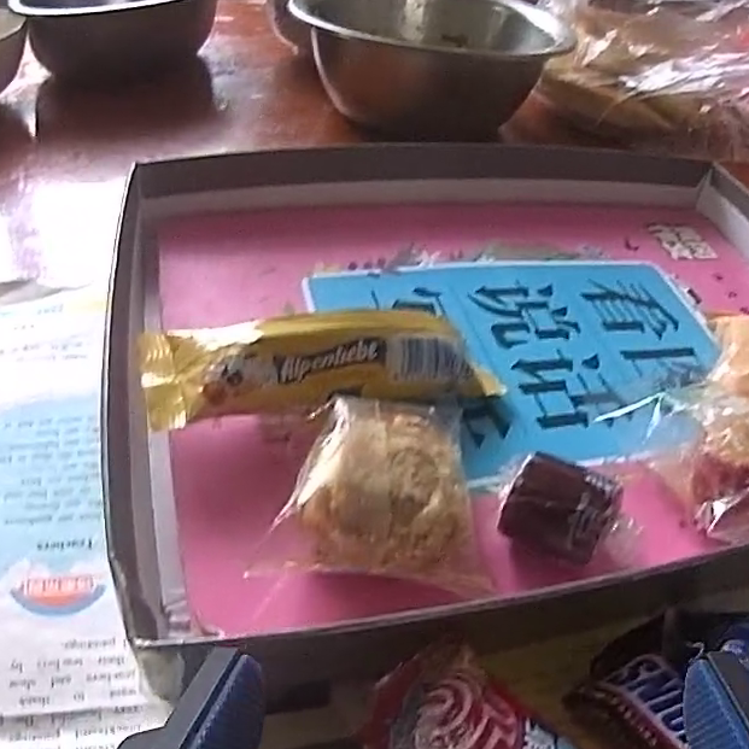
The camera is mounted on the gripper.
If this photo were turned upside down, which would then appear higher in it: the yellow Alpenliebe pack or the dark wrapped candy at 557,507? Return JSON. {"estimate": "the dark wrapped candy"}
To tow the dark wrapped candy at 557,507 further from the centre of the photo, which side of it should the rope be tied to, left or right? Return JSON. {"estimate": "right"}
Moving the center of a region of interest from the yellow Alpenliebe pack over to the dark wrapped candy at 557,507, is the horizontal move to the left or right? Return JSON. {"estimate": "right"}
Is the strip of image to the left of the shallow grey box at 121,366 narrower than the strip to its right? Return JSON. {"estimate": "yes"}
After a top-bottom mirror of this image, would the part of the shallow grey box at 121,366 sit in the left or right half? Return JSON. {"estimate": "left"}
